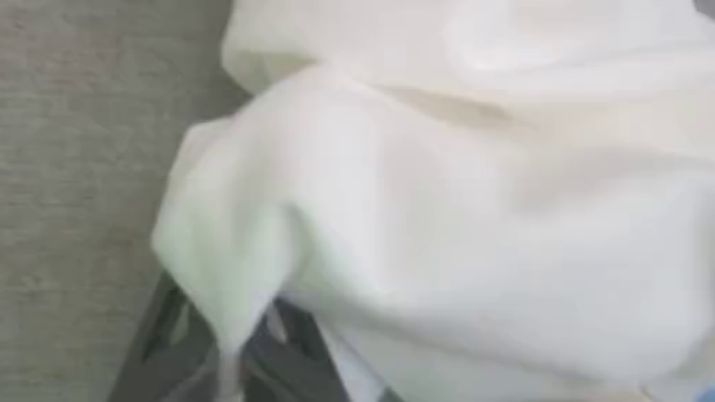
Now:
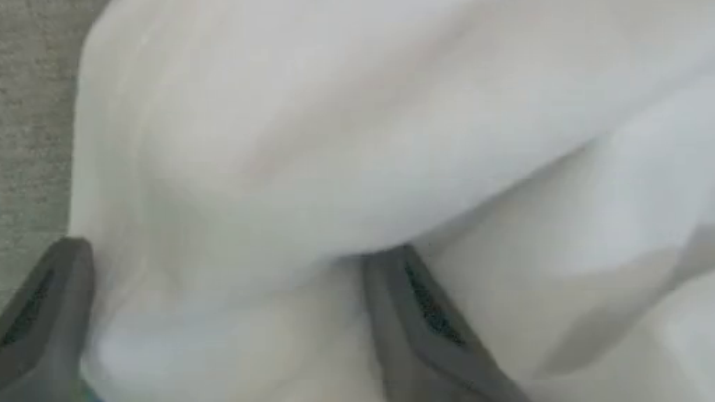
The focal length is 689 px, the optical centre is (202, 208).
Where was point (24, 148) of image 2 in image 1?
[23, 147]
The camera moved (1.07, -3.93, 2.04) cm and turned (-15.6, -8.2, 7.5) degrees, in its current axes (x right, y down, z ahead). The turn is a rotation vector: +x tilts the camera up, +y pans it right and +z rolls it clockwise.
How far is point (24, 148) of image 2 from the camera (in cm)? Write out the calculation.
In image 1: (23, 147)
Lens distortion: small
Corrected for the turn = (23, 147) rotated by (15.6, 8.2, -7.5) degrees = (99, -28)
Disparity in y = -28 − 148 = -176 px
Pixels from centre = -28 − 208 = -236 px
Depth = (focal length × move down − pixels from centre × move ahead) ÷ disparity = (689 × (-3.93) − (-236) × 2.04) ÷ (-176) = (-2707.77 − (-481.44)) ÷ (-176) = -2226.33 ÷ (-176) = 12.6 cm
